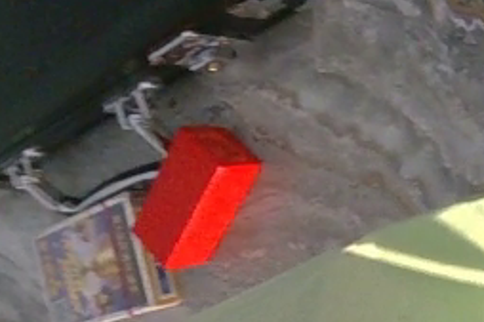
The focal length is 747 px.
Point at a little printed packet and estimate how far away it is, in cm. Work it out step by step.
Position in the image: (96, 271)
Edges: (80, 212), (118, 320)
Size in pixels = sqrt((118 - 80)^2 + (320 - 212)^2) = 114 px
Physical size ≈ 6.1 cm
Distance from the camera = focal length * physical size / size in pixels = 747 * 6.1 / 114 = 40.0 cm
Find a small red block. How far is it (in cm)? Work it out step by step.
Position in the image: (198, 193)
Edges: (158, 263), (229, 130)
Size in pixels = sqrt((229 - 158)^2 + (263 - 130)^2) = 151 px
Physical size ≈ 6.8 cm
Distance from the camera = focal length * physical size / size in pixels = 747 * 6.8 / 151 = 33.6 cm
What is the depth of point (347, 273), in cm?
15.3
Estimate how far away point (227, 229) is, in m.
0.352
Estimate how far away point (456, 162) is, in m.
0.275
